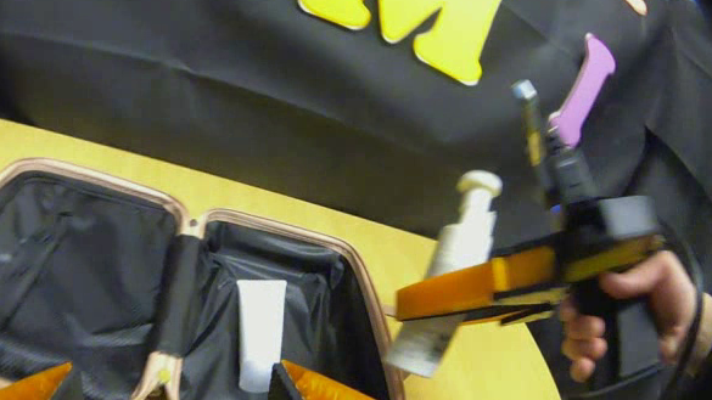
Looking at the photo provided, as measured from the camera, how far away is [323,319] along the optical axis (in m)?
0.446

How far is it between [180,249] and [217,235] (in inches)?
3.82

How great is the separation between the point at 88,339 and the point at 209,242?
0.741 ft

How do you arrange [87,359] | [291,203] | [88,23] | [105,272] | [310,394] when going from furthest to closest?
[291,203] → [88,23] → [105,272] → [87,359] → [310,394]

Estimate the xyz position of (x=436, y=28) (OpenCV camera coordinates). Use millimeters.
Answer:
(162, -308, 580)

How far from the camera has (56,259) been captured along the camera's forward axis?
25.8 cm

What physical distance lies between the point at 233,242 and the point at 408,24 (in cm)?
46.3

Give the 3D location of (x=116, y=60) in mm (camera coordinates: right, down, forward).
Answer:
(-326, -243, 447)

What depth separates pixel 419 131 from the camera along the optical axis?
0.674 metres

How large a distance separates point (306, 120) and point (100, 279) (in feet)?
1.385

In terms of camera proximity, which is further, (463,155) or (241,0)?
(463,155)

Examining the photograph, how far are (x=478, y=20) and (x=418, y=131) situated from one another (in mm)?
261

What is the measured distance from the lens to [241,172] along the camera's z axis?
0.627 metres

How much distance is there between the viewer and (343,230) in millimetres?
687

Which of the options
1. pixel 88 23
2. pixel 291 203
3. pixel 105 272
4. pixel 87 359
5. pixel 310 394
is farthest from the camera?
pixel 291 203

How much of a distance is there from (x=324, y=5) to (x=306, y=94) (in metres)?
0.161

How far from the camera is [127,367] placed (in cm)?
21.5

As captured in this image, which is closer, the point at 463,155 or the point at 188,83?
the point at 188,83

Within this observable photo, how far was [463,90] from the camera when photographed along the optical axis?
25.85 inches

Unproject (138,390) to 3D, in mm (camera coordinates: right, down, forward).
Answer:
(-131, 149, 198)

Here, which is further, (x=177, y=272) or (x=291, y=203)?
(x=291, y=203)

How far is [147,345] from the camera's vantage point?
9.42 inches

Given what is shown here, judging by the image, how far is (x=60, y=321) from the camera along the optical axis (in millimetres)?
211
